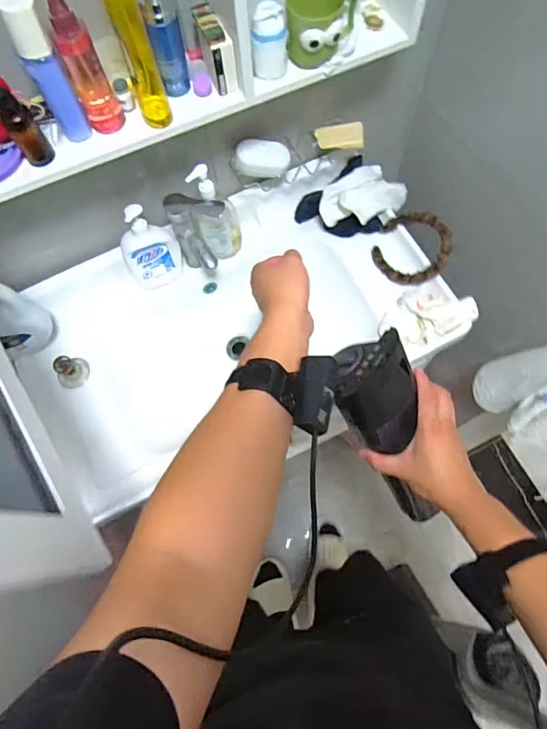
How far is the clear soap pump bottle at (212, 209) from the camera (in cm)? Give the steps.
Edges: (195, 166), (232, 257)
Actual span ≈ 18.7 cm
Span in pixels = √((232 - 195)² + (257 - 166)²) = 98 px
Focal length ≈ 450 px
Distance from the camera = focal length · actual span / span in pixels = 450 · 18.7 / 98 = 85.9 cm
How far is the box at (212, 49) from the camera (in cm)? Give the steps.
Edges: (203, 3), (231, 93)
Actual span ≈ 12.6 cm
Span in pixels = √((231 - 203)² + (93 - 3)²) = 94 px
Distance from the camera = focal length · actual span / span in pixels = 450 · 12.6 / 94 = 60.3 cm
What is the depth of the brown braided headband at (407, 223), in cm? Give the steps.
Edges: (372, 249), (453, 248)
Actual span ≈ 15.9 cm
Span in pixels = √((453 - 372)² + (249 - 248)²) = 81 px
Distance from the camera = focal length · actual span / span in pixels = 450 · 15.9 / 81 = 88.3 cm
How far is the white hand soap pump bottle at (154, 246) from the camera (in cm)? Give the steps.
Edges: (128, 205), (166, 284)
Actual span ≈ 16.9 cm
Span in pixels = √((166 - 128)² + (284 - 205)²) = 88 px
Distance from the camera = focal length · actual span / span in pixels = 450 · 16.9 / 88 = 86.4 cm
